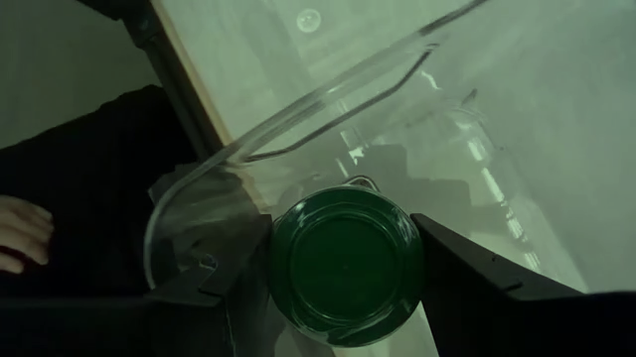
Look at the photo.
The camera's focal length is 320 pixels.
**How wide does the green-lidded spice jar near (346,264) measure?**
4.4 centimeters

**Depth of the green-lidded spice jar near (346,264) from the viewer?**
8.7 centimeters

